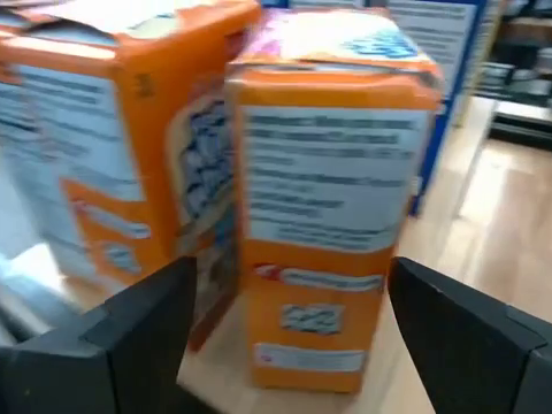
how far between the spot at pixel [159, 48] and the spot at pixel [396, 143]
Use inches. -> 2.4 in
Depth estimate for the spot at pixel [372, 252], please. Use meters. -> 0.096 m
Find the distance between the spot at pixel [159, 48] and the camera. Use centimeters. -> 9.2 cm
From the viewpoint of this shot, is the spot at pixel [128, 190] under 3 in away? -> no
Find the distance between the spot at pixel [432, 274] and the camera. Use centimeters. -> 9.3 cm
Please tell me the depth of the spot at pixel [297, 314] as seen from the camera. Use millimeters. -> 116 mm
